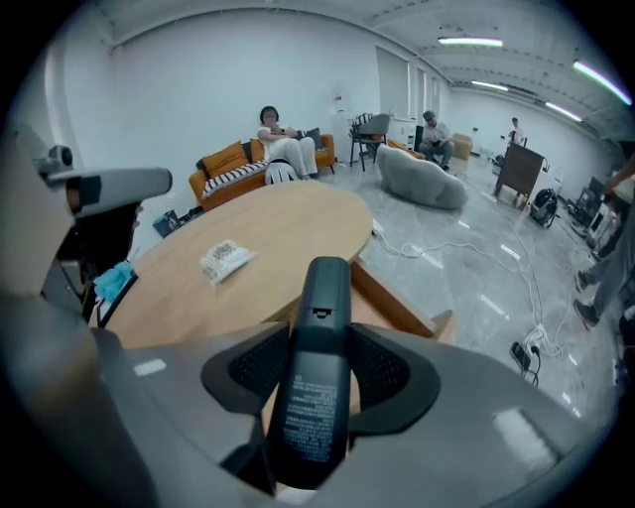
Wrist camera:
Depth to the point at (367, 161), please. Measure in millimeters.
About 2381 mm.

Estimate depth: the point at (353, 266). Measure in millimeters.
288 mm from the camera.

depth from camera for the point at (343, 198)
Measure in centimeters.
The camera is 38 cm from the point at (343, 198).

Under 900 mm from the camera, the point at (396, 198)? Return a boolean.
False

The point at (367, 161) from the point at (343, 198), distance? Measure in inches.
Roughly 102 in in a straight line.

